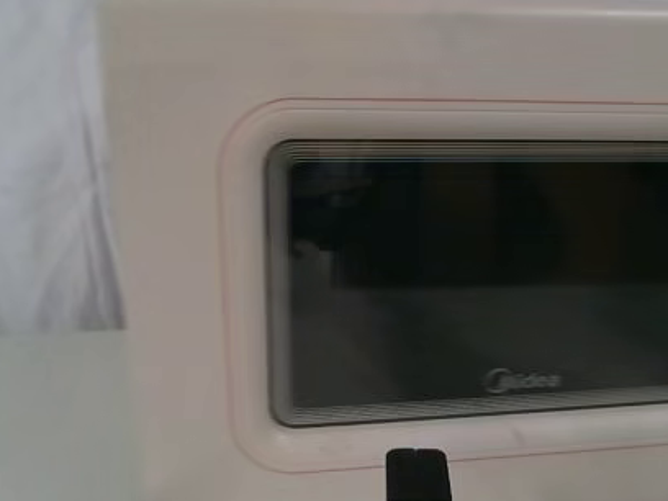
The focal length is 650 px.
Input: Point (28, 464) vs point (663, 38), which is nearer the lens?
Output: Point (663, 38)
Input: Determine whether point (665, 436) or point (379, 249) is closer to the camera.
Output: Point (379, 249)
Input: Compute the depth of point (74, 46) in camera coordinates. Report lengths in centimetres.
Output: 54.6 cm
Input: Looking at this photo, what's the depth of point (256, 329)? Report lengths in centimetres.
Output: 26.4 cm
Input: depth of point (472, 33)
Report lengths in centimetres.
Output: 22.8 cm
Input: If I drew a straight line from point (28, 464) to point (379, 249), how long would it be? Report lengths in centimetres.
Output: 26.3 cm
